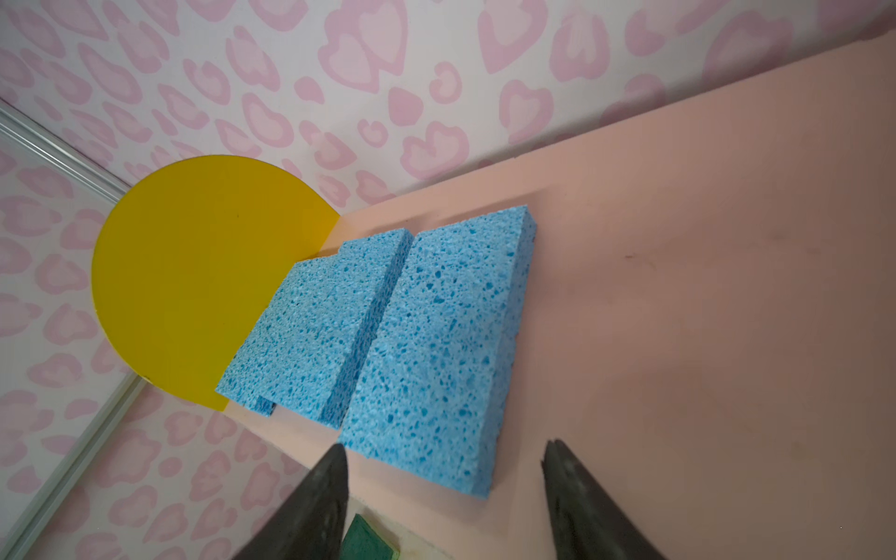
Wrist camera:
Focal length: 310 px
### After a 9 inches push forward along its pointing axis, is the end effector still shy of the light blue sponge @ (297, 294)? Return JSON.
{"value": false}

### Lateral offset, tool tip to the light blue sponge @ (297, 294) (inches)? Return JSON. Count right as positive.
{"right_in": -4.7}

